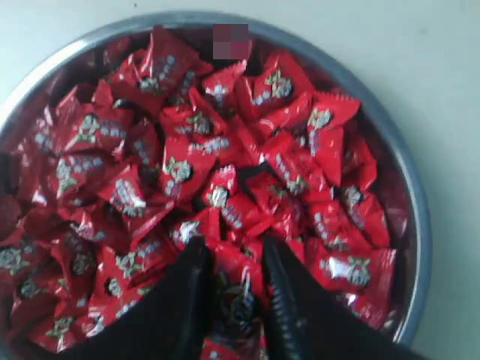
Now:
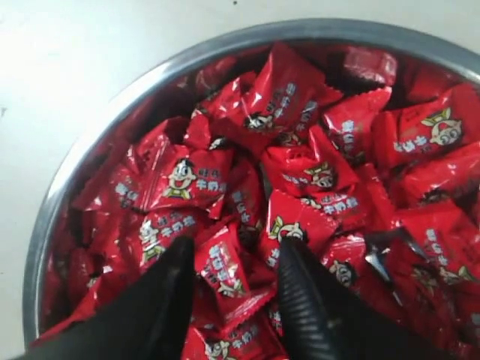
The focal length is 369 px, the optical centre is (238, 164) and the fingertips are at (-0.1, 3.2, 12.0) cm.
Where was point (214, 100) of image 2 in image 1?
[116, 72]
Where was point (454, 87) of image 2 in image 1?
[280, 55]
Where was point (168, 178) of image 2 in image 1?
[78, 129]
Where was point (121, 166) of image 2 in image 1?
[39, 120]
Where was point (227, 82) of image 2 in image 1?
[125, 58]
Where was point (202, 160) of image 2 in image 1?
[105, 114]
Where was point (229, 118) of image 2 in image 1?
[125, 82]
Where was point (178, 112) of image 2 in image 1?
[87, 82]
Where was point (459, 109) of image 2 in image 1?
[286, 72]
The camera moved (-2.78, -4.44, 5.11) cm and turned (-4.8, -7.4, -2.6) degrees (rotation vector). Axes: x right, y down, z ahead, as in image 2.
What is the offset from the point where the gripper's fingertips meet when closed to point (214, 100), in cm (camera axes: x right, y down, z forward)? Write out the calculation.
Same point in image 1: (116, 72)
Lens distortion: small
Corrected for the turn = (116, 72) rotated by (4.8, 7.4, 2.6) degrees = (170, 38)
Disparity in y = 38 - 100 = -62 px
Pixels from centre = 38 - 164 = -126 px
Depth = (focal length × move down - pixels from centre × move ahead) / disparity = (369 × (-4.44) - (-126) × 5.11) / (-62) = (-1638.36 - (-643.86)) / (-62) = -994.5 / (-62) = 16.0 cm
Right of the camera = (x - centre x) × depth / focal length = (214 - 238) × 16.0 / 369 = -1.0 cm
Down from the camera = (y - centre y) × depth / focal length = (100 - 164) × 16.0 / 369 = -2.8 cm
From the fingertips = (right, down, depth) - fingertips = (-1.0, -2.8, 16.0) - (-0.1, 3.2, 12.0) = (-0.9, -6.0, 4.0) cm
Is that point where the fingertips would close? no
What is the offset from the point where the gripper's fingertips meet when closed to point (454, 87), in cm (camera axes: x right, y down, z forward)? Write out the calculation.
Same point in image 1: (280, 55)
Lens distortion: small
Corrected for the turn = (280, 55) rotated by (4.8, 7.4, 2.6) degrees = (337, 20)
Disparity in x = 337 - 454 = -117 px
Pixels from centre = 337 - 238 = 99 px
Depth = (focal length × move right - pixels from centre × move ahead) / disparity = (369 × (-2.78) - 99 × 5.11) / (-117) = (-1025.82 - 505.89) / (-117) = -1531.71 / (-117) = 13.1 cm
Right of the camera = (x - centre x) × depth / focal length = (454 - 238) × 13.1 / 369 = 7.7 cm
Down from the camera = (y - centre y) × depth / focal length = (87 - 164) × 13.1 / 369 = -2.7 cm
From the fingertips = (right, down, depth) - fingertips = (7.7, -2.7, 13.1) - (-0.1, 3.2, 12.0) = (7.8, -5.9, 1.1) cm
Is that point where the fingertips would close? no
